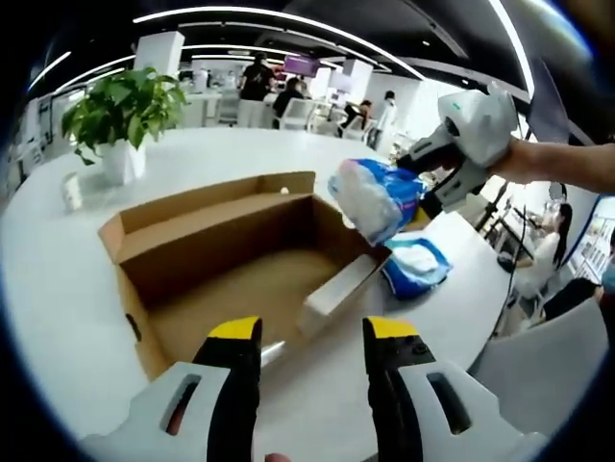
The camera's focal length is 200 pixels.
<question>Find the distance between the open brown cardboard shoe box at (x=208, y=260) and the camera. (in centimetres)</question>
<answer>about 23.1 cm</answer>
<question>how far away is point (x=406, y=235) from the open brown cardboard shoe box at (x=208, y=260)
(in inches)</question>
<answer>about 17.1 in</answer>
